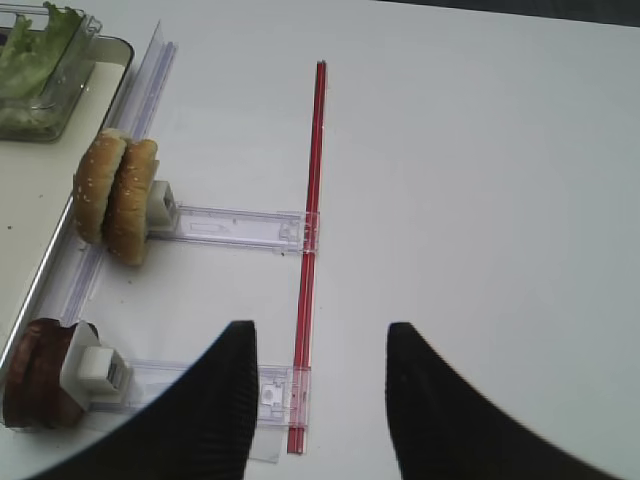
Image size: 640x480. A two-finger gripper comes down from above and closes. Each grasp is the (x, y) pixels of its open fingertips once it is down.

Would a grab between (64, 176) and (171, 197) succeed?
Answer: Yes

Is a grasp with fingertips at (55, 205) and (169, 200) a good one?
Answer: Yes

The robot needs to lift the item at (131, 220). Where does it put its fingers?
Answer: [[63, 182], [168, 187]]

